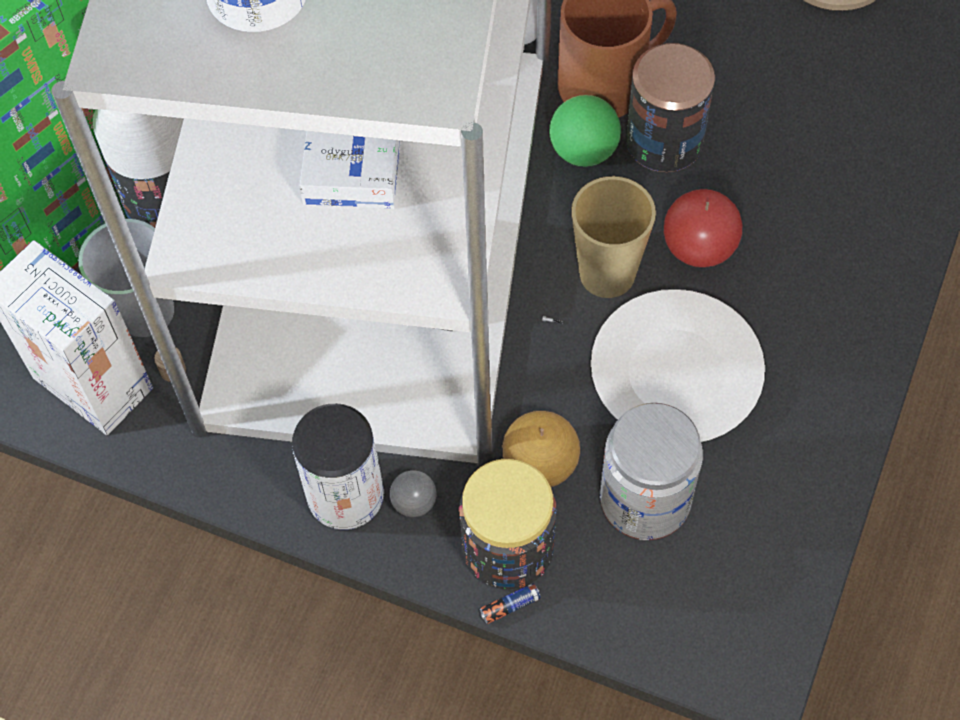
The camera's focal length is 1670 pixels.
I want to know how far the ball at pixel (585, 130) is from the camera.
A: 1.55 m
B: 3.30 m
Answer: A: 1.55 m
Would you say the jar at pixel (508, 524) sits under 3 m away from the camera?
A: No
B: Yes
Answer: B: Yes
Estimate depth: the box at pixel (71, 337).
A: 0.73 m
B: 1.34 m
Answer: B: 1.34 m
